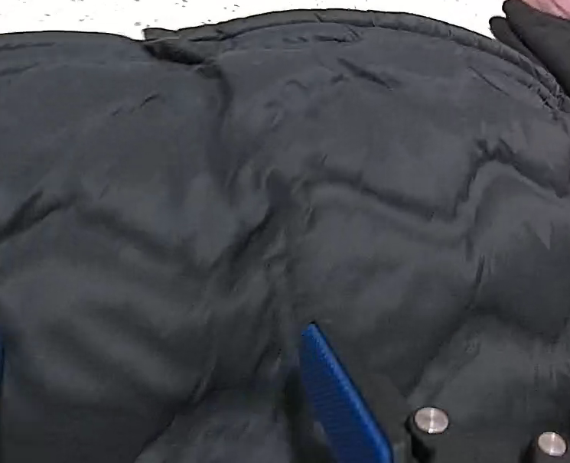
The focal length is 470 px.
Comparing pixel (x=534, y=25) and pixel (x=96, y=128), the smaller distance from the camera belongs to pixel (x=96, y=128).
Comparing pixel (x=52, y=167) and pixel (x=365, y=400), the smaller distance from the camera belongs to pixel (x=365, y=400).
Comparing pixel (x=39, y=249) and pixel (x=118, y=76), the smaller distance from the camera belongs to pixel (x=39, y=249).
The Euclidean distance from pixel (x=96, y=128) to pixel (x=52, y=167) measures 3cm.
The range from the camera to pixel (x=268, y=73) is 26cm.
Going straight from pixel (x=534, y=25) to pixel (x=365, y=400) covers 53cm.
